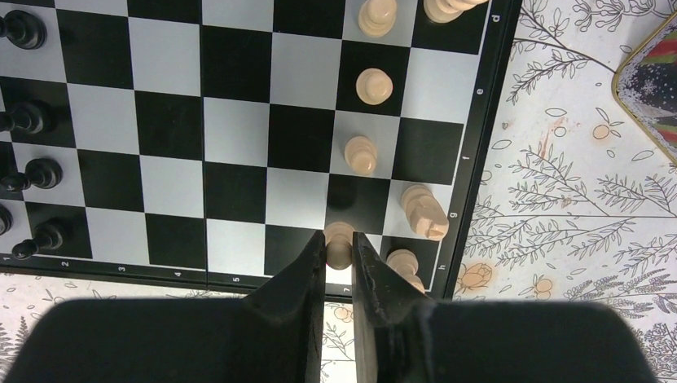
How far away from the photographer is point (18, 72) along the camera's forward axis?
0.544 feet

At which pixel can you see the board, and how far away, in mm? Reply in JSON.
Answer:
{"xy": [239, 128], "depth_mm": 173}

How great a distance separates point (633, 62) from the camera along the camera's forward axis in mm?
171

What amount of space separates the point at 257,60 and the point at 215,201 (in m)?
0.075

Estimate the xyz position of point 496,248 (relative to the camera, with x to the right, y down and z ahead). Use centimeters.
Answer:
(9.6, 3.5, 21.1)

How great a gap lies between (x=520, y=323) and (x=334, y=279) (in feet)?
0.570

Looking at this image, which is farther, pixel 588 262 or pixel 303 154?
pixel 588 262

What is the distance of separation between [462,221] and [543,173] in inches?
2.23

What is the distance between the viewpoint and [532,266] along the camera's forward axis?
8.46 inches

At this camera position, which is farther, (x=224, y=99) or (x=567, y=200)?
(x=567, y=200)

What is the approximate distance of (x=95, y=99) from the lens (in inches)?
6.67

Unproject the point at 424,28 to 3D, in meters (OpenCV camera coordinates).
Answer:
(0.039, -0.074, 0.159)

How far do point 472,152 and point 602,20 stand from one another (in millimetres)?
91

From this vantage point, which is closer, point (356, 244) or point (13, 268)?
point (356, 244)

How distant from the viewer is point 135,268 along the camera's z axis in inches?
7.83

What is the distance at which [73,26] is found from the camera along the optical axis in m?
0.160

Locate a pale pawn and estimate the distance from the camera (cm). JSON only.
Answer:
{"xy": [339, 235], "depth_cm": 15.0}

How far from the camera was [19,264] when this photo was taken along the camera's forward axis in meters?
0.199

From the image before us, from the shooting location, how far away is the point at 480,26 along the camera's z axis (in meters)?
0.158
